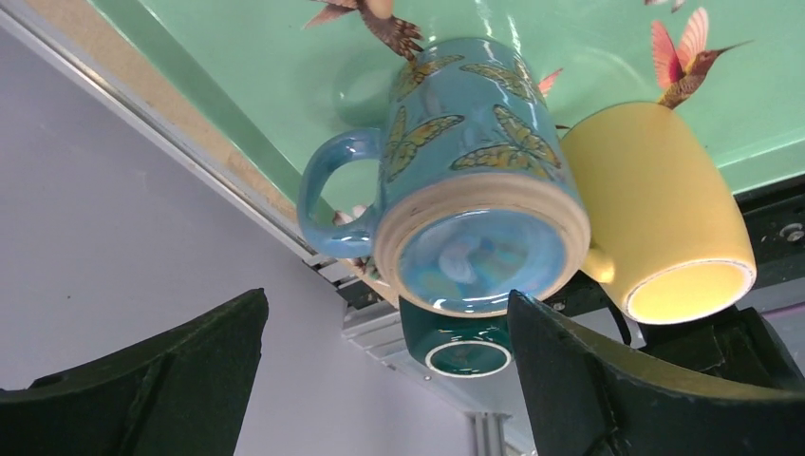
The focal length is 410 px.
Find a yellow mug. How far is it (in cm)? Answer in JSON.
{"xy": [655, 210], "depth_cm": 18.5}
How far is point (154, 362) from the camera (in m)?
0.082
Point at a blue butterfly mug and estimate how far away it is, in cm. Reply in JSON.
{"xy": [475, 180], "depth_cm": 13.3}
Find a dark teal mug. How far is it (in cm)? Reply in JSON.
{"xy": [461, 346], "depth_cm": 21.1}
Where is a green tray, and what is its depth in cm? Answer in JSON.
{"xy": [589, 58], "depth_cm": 21.2}
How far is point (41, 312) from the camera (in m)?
0.217
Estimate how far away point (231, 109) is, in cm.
23.5
